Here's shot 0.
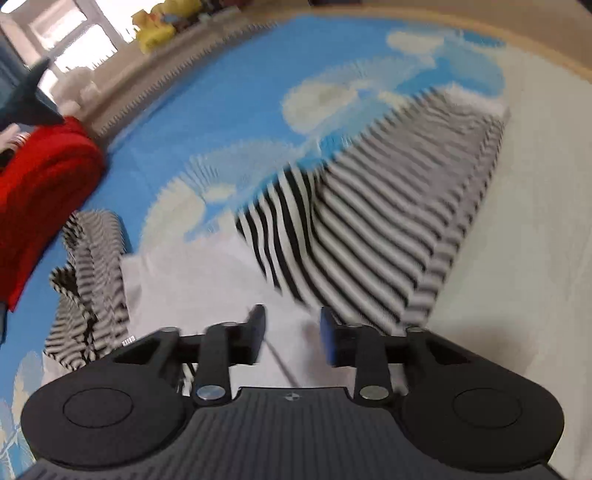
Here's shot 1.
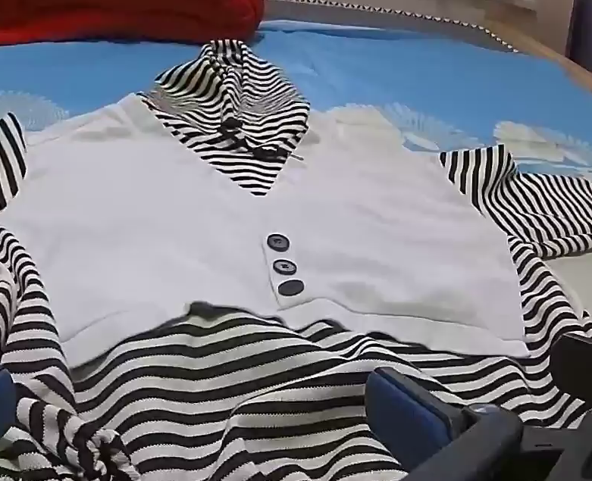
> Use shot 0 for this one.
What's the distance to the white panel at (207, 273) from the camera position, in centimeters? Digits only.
29.3
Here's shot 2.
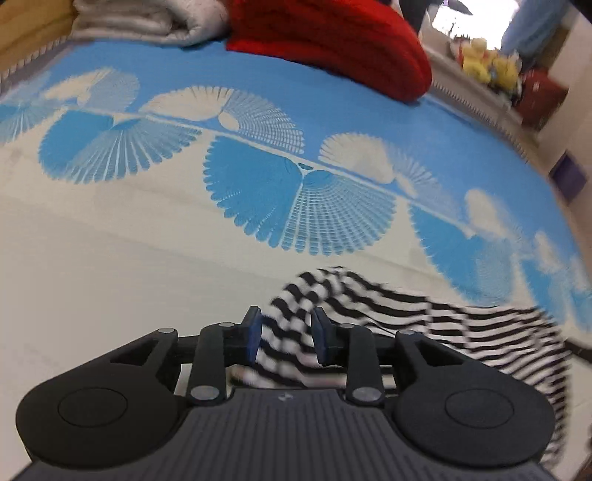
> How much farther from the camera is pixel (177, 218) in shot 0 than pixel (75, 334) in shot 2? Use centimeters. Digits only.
20.1
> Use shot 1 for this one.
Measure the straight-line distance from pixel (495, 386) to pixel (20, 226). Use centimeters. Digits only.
40.6
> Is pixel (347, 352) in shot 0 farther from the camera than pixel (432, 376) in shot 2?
Yes.
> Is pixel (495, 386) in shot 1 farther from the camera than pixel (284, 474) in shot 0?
Yes.
